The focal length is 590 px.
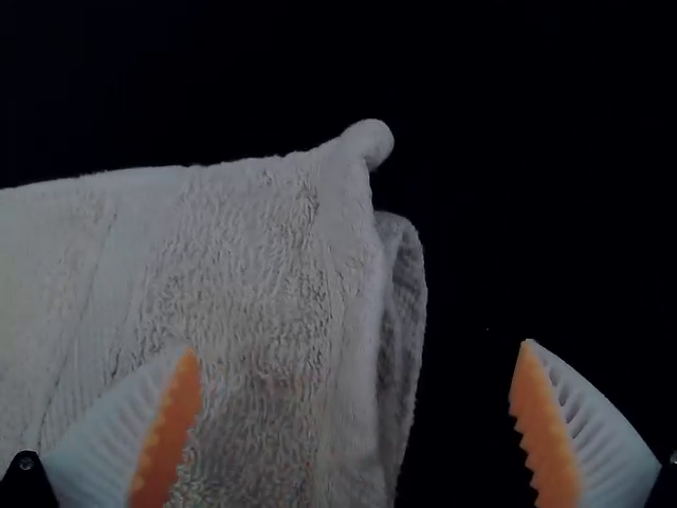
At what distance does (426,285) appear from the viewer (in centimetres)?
15.2

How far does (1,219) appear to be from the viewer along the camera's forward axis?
17.0 centimetres

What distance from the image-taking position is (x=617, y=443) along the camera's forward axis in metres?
0.090

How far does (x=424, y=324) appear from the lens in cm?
14.5
